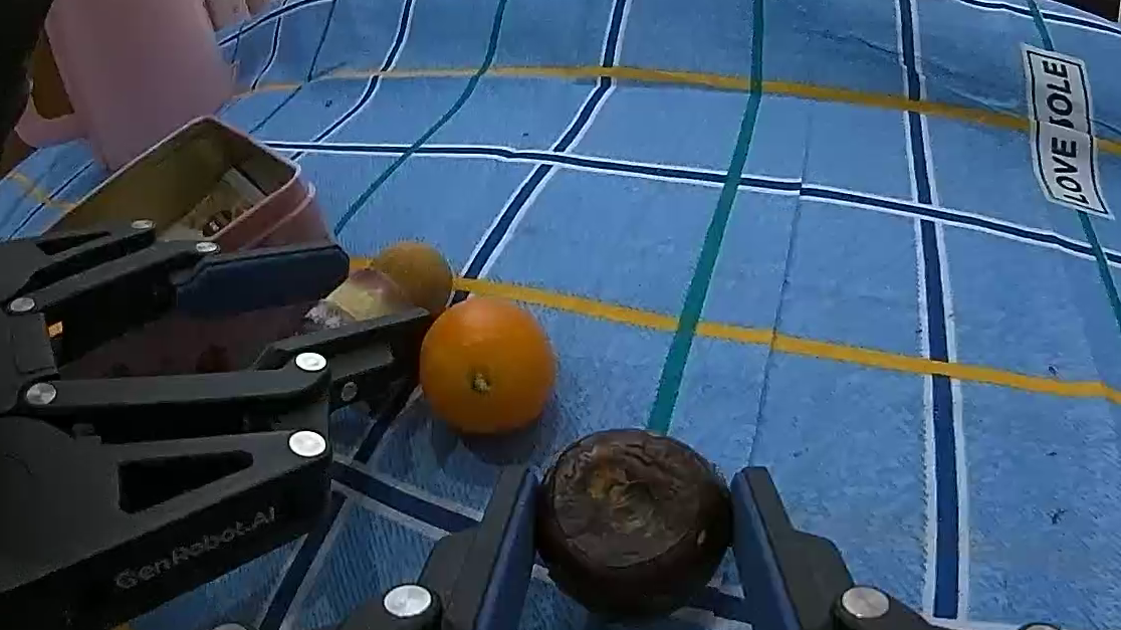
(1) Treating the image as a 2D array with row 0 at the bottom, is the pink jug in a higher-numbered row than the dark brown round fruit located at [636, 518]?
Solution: Yes
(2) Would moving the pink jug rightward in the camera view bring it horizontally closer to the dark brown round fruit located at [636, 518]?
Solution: Yes
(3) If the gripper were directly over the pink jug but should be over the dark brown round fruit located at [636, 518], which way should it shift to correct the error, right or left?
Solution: Right
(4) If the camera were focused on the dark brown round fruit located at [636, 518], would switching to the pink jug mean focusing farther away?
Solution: Yes
